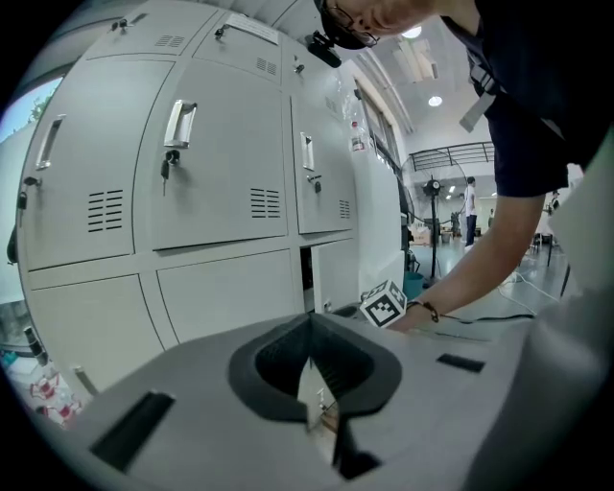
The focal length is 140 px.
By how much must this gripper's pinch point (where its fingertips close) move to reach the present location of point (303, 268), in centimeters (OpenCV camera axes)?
(-1.9, 0.9, 28.3)

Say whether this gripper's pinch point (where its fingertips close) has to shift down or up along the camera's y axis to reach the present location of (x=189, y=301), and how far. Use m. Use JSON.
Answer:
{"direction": "down", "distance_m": 0.036}

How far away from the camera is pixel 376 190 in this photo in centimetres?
58.2

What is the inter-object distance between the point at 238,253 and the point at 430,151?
4005 mm

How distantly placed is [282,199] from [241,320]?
0.274 m

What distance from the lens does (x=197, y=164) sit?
7.79 inches

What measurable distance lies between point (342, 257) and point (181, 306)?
1.488ft

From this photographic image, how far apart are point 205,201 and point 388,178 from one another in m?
0.826

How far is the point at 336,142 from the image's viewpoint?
543 mm

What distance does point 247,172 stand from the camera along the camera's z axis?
0.271 meters

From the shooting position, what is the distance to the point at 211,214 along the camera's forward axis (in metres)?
0.218

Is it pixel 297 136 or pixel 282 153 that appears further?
pixel 297 136

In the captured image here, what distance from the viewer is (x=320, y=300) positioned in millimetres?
403

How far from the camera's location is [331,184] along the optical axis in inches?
19.02

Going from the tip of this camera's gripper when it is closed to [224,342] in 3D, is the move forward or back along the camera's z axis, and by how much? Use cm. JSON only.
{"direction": "back", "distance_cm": 4.9}

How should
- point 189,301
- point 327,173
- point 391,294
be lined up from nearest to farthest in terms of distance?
point 189,301 → point 391,294 → point 327,173

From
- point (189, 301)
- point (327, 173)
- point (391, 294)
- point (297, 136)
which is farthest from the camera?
point (327, 173)

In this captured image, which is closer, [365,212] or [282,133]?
[282,133]

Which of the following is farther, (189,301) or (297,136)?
(297,136)

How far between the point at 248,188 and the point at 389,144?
11.443 ft

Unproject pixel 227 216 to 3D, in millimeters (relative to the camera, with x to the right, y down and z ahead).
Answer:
(-144, -52, 240)

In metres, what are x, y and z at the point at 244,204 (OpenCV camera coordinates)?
(-0.123, -0.079, 0.263)

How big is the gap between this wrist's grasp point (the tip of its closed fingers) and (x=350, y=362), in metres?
0.049

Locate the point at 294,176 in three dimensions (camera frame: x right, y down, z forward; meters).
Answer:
(-0.036, -0.181, 0.361)

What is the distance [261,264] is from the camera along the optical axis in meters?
0.285

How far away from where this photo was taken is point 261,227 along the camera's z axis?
28.8 centimetres

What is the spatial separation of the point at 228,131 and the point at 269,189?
15.7 centimetres
